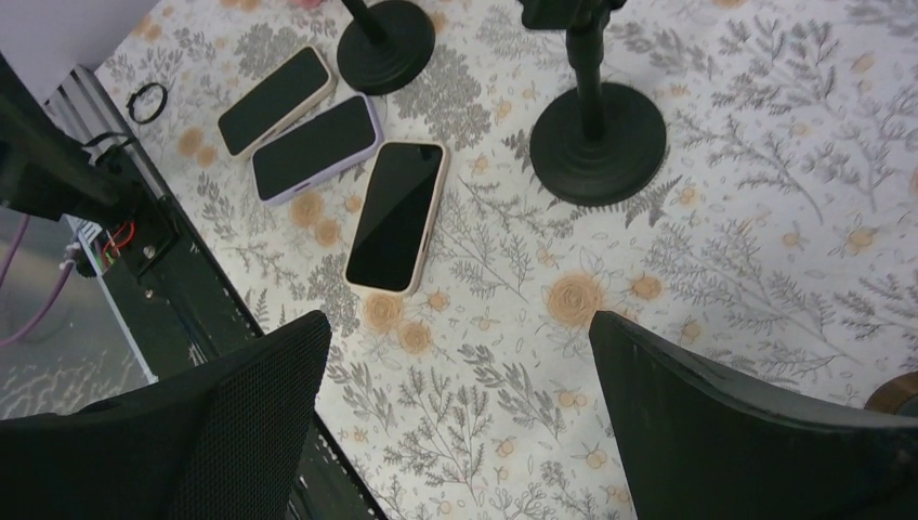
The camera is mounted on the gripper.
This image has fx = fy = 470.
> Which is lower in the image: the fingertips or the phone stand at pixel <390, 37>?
the fingertips
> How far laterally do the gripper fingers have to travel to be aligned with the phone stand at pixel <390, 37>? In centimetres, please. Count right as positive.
-7.7
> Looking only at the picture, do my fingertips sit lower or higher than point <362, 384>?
higher
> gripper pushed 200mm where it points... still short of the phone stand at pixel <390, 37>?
yes
